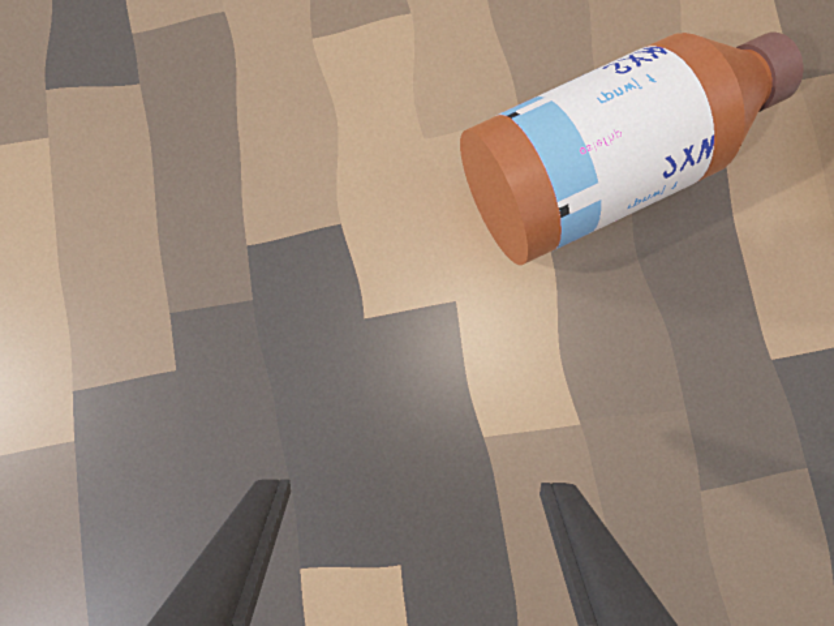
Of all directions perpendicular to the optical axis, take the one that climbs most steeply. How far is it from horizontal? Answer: approximately 8°
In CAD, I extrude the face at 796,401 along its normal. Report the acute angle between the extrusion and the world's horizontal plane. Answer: approximately 90°
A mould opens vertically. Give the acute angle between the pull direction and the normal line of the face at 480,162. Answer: approximately 90°
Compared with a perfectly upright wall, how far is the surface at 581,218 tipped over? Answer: approximately 30°
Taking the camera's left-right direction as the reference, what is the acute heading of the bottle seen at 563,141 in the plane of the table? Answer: approximately 26°
